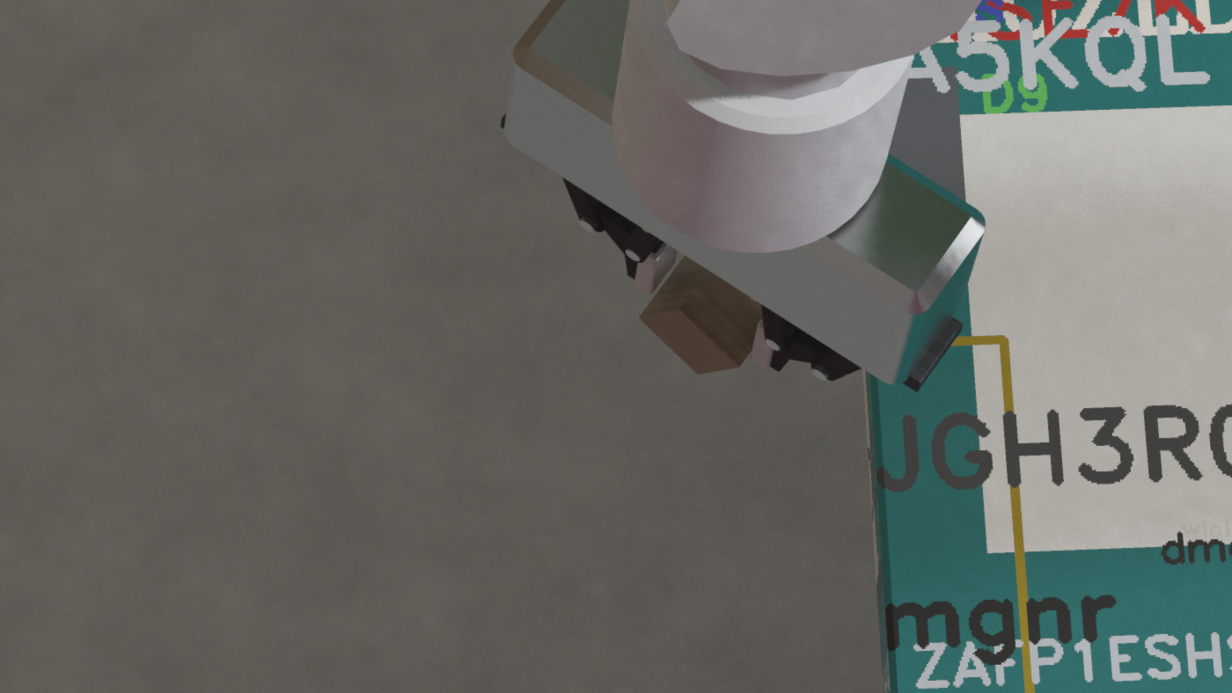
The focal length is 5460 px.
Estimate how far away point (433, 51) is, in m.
2.527
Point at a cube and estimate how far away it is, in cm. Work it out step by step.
Pixel: (703, 318)
Endpoints: (661, 288), (748, 353)
Apparent size = √((748 - 661)² + (353 - 288)²) = 109 px
Physical size ≈ 3.1 cm
Distance = focal length × physical size / apparent size = 5460 × 3.1 / 109 = 155.3 cm
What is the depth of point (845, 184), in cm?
134.4
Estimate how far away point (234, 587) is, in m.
2.434
